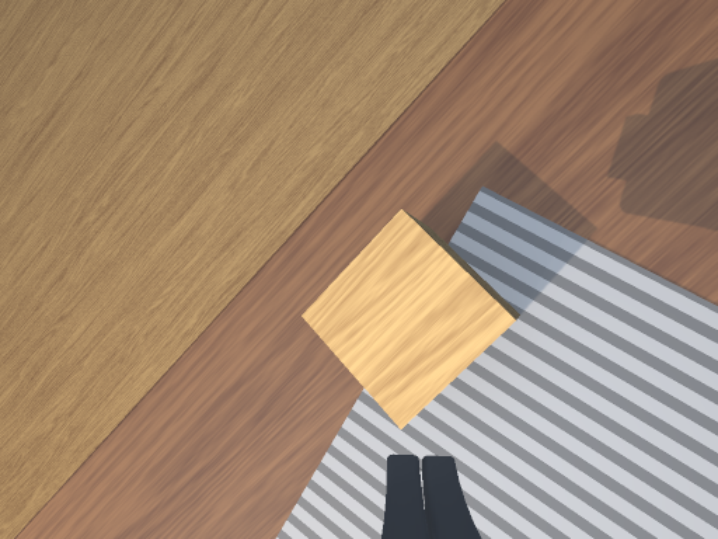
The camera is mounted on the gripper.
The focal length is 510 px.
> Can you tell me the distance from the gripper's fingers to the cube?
approx. 74 mm
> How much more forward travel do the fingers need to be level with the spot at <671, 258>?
approx. 109 mm
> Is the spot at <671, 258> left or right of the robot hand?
right
